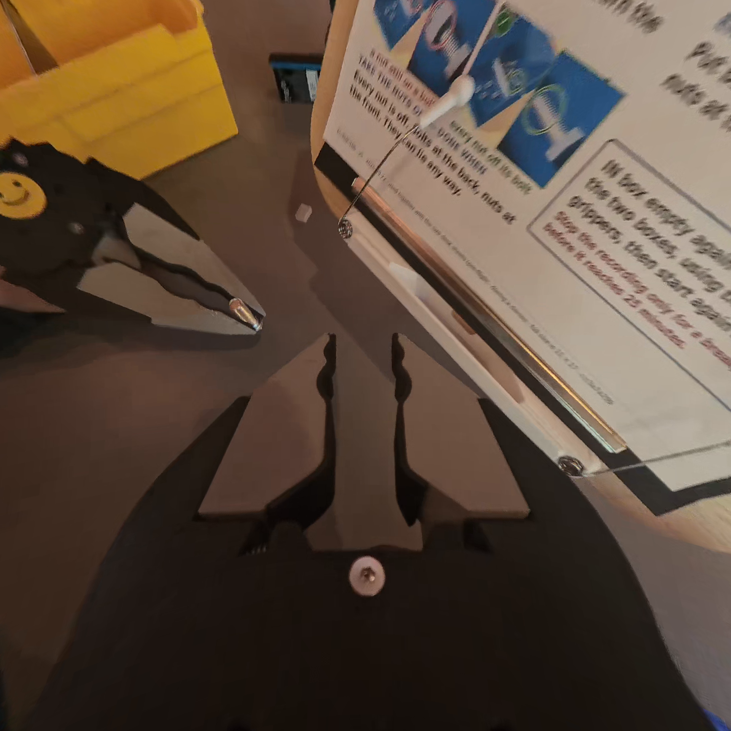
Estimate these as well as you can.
Tell me the distance from the viewpoint to the point at (704,369). Measure in centimetres. 12.4
Tell me the distance from the viewpoint to the point at (337,168). Measure in centimetres. 20.4
Tell me the distance from the viewpoint to the point at (356,516). Measure in centimetres. 24.0
